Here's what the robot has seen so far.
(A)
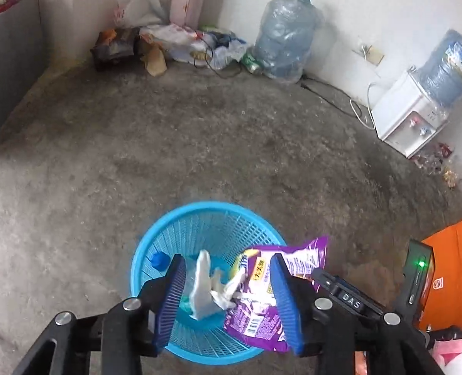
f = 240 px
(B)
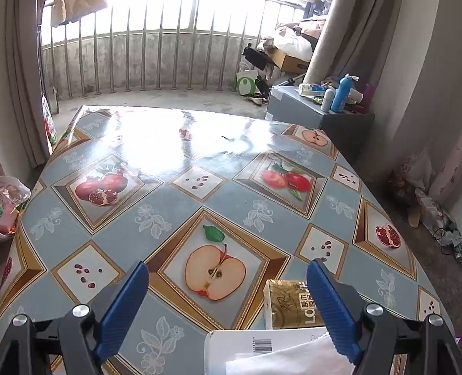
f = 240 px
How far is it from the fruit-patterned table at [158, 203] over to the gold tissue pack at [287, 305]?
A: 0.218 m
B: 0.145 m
A: 0.218 m
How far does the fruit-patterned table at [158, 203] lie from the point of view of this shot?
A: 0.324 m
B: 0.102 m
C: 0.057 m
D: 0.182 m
A: 0.324 m
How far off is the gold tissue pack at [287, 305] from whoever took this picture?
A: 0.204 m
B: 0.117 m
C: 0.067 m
A: 0.204 m
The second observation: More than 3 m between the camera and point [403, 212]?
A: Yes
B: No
B: No
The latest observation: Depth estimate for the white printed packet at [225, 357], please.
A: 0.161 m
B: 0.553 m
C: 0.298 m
A: 0.161 m
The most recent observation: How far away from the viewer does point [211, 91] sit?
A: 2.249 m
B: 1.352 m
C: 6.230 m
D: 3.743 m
A: 2.249 m
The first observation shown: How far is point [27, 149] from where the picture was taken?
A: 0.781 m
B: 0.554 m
B: 0.554 m
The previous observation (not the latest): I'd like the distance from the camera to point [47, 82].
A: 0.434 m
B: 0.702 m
B: 0.702 m
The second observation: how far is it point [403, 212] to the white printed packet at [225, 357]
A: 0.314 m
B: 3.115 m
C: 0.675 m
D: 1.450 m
D: 1.450 m
